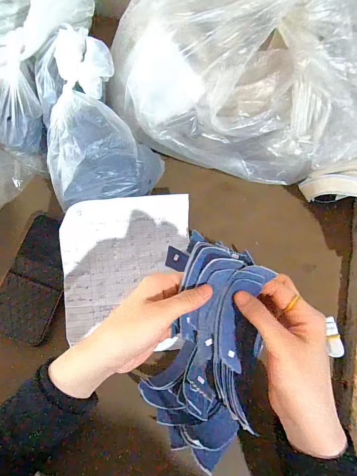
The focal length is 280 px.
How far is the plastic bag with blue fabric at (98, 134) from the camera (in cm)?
35.3
